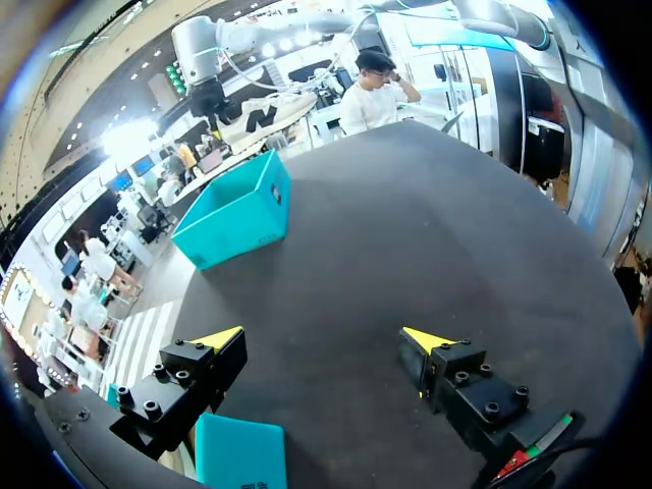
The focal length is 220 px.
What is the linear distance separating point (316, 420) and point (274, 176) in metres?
0.588

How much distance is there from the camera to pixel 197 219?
61.3 cm

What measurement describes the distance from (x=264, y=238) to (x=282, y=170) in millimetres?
307

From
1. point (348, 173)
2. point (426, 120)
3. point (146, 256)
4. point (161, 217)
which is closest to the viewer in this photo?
point (348, 173)

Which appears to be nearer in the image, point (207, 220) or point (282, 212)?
point (207, 220)

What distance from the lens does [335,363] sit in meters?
0.265

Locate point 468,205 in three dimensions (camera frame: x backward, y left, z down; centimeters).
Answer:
(-37.1, -30.2, -9.3)

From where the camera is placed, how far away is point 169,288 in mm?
2199

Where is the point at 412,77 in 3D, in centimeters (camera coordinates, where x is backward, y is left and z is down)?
(-338.3, -198.1, -385.8)

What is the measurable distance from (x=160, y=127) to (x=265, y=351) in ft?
25.015

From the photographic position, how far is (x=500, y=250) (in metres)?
0.274

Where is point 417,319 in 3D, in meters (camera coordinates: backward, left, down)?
(-0.267, -0.129, 0.096)

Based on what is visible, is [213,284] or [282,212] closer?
[213,284]

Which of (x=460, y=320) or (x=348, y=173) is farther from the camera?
(x=348, y=173)

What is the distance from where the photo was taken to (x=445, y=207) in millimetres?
392

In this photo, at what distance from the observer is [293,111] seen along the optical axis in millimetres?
468

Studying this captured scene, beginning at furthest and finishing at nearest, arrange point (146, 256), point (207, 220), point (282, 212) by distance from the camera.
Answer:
point (146, 256)
point (282, 212)
point (207, 220)

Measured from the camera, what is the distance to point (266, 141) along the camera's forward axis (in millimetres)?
2274

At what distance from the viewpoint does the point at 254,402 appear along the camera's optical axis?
0.251 meters

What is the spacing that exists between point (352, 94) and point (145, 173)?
6.071 meters

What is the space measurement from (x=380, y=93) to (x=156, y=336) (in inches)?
116.27

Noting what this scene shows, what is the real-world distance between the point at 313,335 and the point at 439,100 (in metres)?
4.578

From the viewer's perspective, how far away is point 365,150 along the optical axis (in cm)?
74.8
